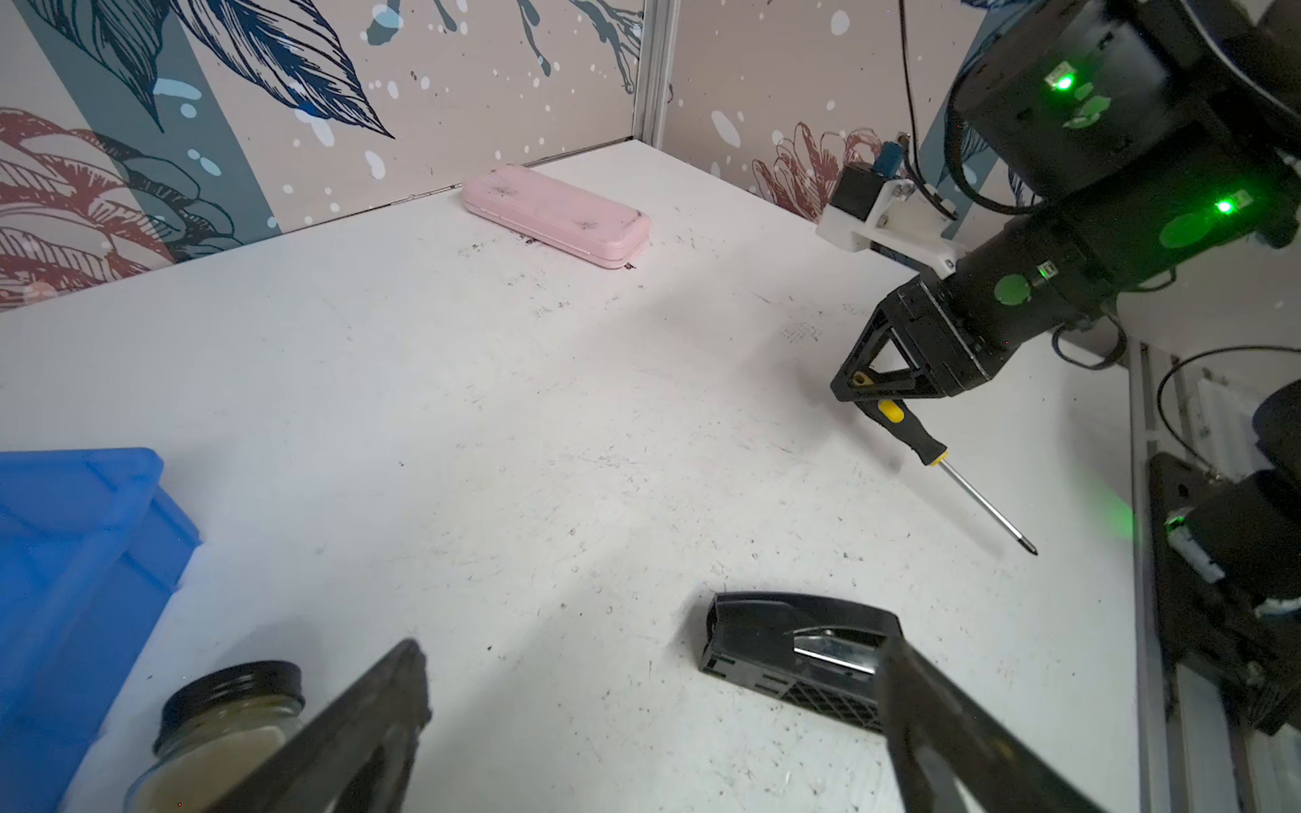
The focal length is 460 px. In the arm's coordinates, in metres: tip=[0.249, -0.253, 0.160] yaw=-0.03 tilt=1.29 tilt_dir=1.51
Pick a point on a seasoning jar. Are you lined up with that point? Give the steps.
Seasoning jar: pixel (232, 715)
Spot straight below the gripper: (599, 795)
Error right in the image ≈ -0.137 m
Error up in the image ≈ 0.015 m
Image right, in the arm's axes = (cos(yaw), sin(yaw)) = (cos(-0.03), sin(-0.03)) = (1.000, -0.030)
Image up, in the arm's axes = (-sin(yaw), cos(yaw)) = (0.030, 1.000)
Move = error right * image right + error up * image up = -0.137 * (1.000, -0.030) + 0.015 * (0.030, 1.000) = (-0.137, 0.019) m
New position = tip + move = (0.249, -0.253) + (-0.137, 0.019) = (0.112, -0.234) m
Distance to move = sqrt((-0.137)^2 + 0.019^2) = 0.138 m
Lined up (within 0.02 m)? 0.138 >= 0.02, so no
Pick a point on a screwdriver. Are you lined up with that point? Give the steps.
Screwdriver: pixel (892, 413)
Spot straight below the gripper: (599, 795)
Error right in the image ≈ 0.186 m
Error up in the image ≈ 0.189 m
Image right, in the arm's axes = (cos(yaw), sin(yaw)) = (cos(-0.03), sin(-0.03)) = (1.000, -0.030)
Image up, in the arm's axes = (-sin(yaw), cos(yaw)) = (0.030, 1.000)
Move = error right * image right + error up * image up = 0.186 * (1.000, -0.030) + 0.189 * (0.030, 1.000) = (0.192, 0.183) m
New position = tip + move = (0.249, -0.253) + (0.192, 0.183) = (0.441, -0.070) m
Distance to move = sqrt(0.192^2 + 0.183^2) = 0.265 m
Lined up (within 0.02 m)? 0.265 >= 0.02, so no
